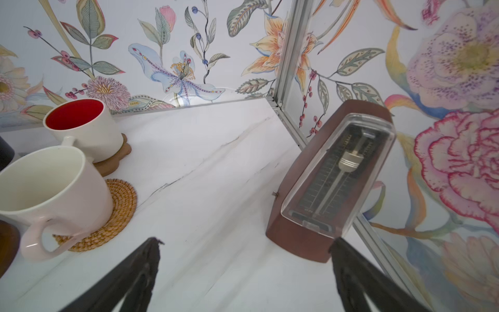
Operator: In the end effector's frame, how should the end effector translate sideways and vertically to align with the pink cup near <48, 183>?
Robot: In the gripper frame, pointing the fingers straight at the pink cup near <48, 183> calls for a shift of 25.4 centimetres left and 5.0 centimetres down.
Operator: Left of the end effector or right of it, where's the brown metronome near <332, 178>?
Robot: Right, that's it.
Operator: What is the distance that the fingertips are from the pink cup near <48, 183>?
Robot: The fingertips are 28.5 centimetres from the pink cup near <48, 183>.
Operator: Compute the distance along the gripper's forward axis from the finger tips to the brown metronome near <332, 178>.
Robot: 8.4 centimetres more.
